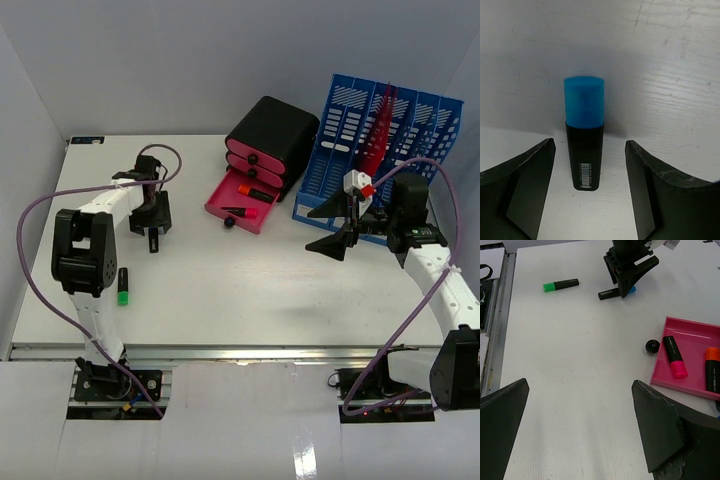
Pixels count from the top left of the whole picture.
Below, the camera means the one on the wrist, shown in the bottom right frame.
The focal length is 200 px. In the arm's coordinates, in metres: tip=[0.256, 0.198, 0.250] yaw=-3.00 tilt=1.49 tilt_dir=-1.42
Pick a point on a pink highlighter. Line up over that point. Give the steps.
Pink highlighter: pixel (674, 357)
Going straight down, the gripper lands at: (586, 448)
Offset right in the picture: about 0.180 m
Offset up in the picture: about 0.169 m
Picture right, in the arm's axes = (cos(yaw), sin(yaw)) = (cos(-3.00), sin(-3.00)) = (-0.990, -0.141)
Picture up, in the arm's axes = (-sin(yaw), cos(yaw)) = (0.141, -0.990)
Move = offset right * picture right + offset up * picture up = 0.180 * (-0.990, -0.141) + 0.169 * (0.141, -0.990) = (-0.154, -0.193) m
New position = tip + move = (0.256, 0.198) + (-0.154, -0.193) = (0.102, 0.005) m
Length of the move = sqrt((-0.154)^2 + (-0.193)^2) = 0.247 m
Lined up before moving (within 0.02 m)? 0.247 >= 0.02, so no
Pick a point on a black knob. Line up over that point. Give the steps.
Black knob: pixel (652, 346)
Going straight down, the gripper lands at: (586, 448)
Offset right in the picture: about 0.138 m
Offset up in the picture: about 0.194 m
Picture right, in the arm's axes = (cos(yaw), sin(yaw)) = (cos(-3.00), sin(-3.00)) = (-0.990, -0.141)
Picture up, in the arm's axes = (-sin(yaw), cos(yaw)) = (0.141, -0.990)
Move = offset right * picture right + offset up * picture up = 0.138 * (-0.990, -0.141) + 0.194 * (0.141, -0.990) = (-0.109, -0.212) m
New position = tip + move = (0.256, 0.198) + (-0.109, -0.212) = (0.147, -0.014) m
Length of the move = sqrt((-0.109)^2 + (-0.212)^2) = 0.238 m
Lined up before moving (within 0.02 m)? 0.238 >= 0.02, so no
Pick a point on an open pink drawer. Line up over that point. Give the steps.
Open pink drawer: pixel (693, 335)
Going straight down, the gripper lands at: (586, 448)
Offset right in the picture: about 0.244 m
Offset up in the picture: about 0.239 m
Picture right, in the arm's axes = (cos(yaw), sin(yaw)) = (cos(-3.00), sin(-3.00)) = (-0.990, -0.141)
Picture up, in the arm's axes = (-sin(yaw), cos(yaw)) = (0.141, -0.990)
Move = offset right * picture right + offset up * picture up = 0.244 * (-0.990, -0.141) + 0.239 * (0.141, -0.990) = (-0.208, -0.271) m
New position = tip + move = (0.256, 0.198) + (-0.208, -0.271) = (0.048, -0.073) m
Length of the move = sqrt((-0.208)^2 + (-0.271)^2) = 0.342 m
Lined up before moving (within 0.02 m)? 0.342 >= 0.02, so no
